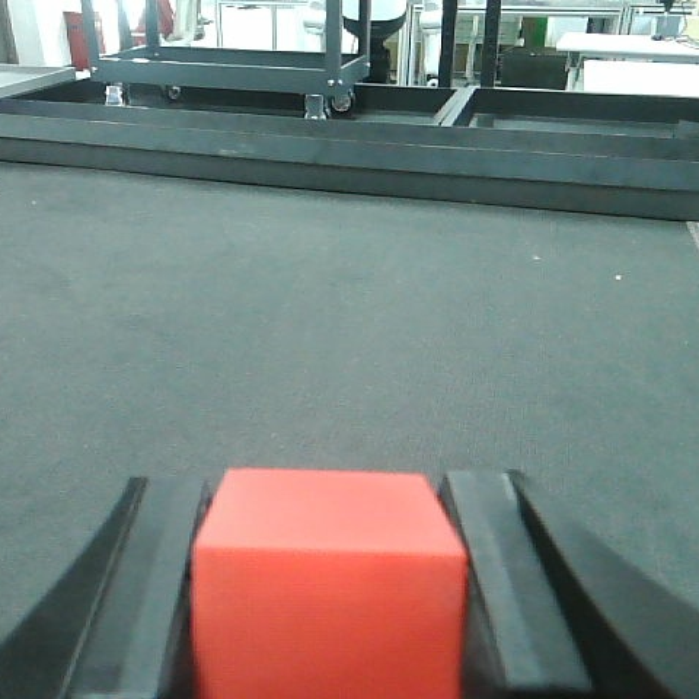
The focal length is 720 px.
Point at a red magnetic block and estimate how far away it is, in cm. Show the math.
Position in the image: (331, 574)
Endpoints: (192, 583), (465, 583)
Size in pixels = 465 − 192 = 273 px
True size ≈ 3.3 cm
Distance from the camera = focal length × true size / size in pixels = 720 × 3.3 / 273 = 8.7 cm
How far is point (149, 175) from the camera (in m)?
1.15
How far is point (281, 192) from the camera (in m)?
1.08
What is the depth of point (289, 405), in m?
0.57
